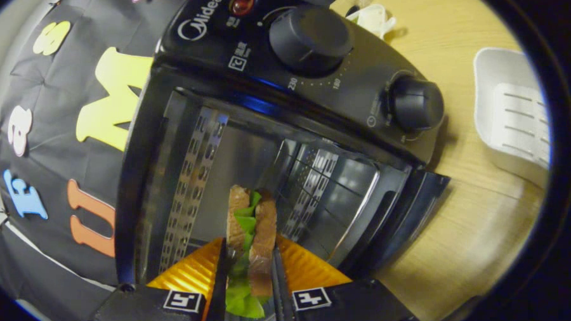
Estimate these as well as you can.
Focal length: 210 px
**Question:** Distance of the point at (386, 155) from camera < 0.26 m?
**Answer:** yes

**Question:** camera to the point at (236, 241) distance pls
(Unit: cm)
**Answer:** 11.8

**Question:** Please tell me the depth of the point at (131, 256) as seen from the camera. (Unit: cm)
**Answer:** 9.0

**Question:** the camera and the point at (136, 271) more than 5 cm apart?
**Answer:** yes

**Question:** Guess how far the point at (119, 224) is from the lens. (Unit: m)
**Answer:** 0.081

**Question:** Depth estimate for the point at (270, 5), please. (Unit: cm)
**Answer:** 6.3

